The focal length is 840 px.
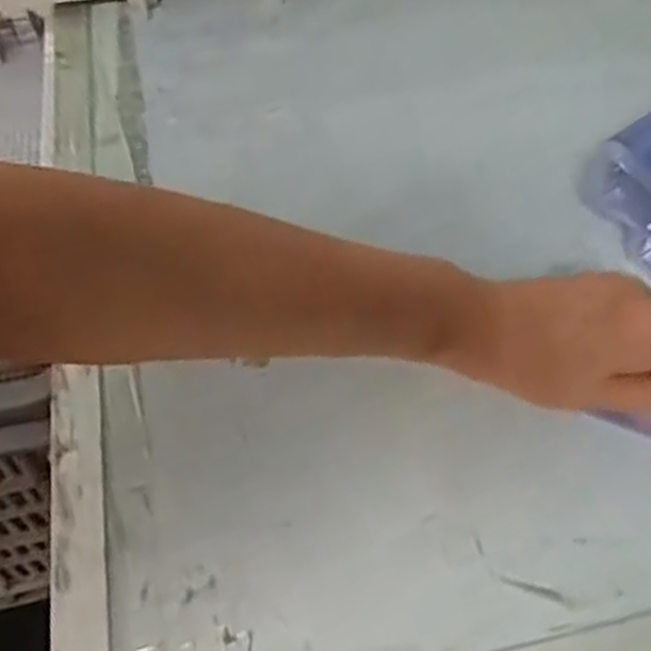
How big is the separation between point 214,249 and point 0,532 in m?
0.753

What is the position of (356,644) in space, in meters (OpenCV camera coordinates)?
(0.014, 0.135, 0.377)

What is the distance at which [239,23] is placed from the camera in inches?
24.13

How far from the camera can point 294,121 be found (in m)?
0.545

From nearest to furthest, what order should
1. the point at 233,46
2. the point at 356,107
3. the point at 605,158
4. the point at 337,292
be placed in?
the point at 337,292, the point at 605,158, the point at 356,107, the point at 233,46

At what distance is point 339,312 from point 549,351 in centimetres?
9.6

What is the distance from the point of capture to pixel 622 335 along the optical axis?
13.97 inches

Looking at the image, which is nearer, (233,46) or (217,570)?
(217,570)

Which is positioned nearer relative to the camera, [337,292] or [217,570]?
[337,292]

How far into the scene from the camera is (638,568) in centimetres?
38.3

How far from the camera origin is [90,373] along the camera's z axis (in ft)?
1.503

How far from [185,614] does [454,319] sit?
0.581 ft

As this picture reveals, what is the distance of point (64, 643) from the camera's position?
0.383m

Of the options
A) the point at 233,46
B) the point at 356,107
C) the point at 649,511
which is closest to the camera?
the point at 649,511

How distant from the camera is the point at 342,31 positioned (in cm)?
58.5

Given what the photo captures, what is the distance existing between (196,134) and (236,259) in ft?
0.890

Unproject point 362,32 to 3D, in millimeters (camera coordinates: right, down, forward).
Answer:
(26, -207, 577)

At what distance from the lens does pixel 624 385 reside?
368 mm

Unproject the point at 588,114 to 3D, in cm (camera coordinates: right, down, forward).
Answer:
(17.8, -14.3, 55.1)

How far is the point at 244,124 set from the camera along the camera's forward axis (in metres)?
0.551

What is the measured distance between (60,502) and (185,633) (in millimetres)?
89

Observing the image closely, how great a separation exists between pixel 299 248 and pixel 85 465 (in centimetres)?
18.3
